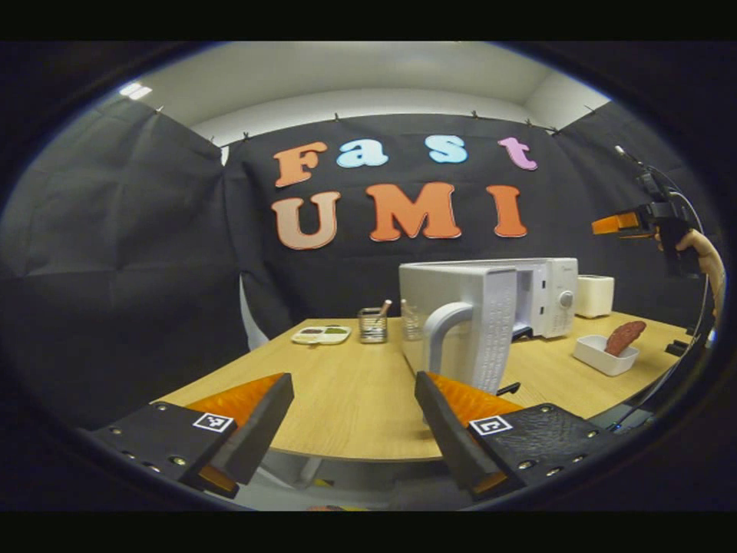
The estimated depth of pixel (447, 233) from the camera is 99 centimetres.
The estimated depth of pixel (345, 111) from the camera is 108 centimetres.
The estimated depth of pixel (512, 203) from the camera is 90 centimetres.
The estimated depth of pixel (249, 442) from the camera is 7 centimetres.
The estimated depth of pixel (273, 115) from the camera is 112 centimetres.
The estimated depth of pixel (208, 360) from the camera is 85 centimetres.
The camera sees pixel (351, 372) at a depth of 49 centimetres.
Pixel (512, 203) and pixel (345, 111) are 103 centimetres apart.
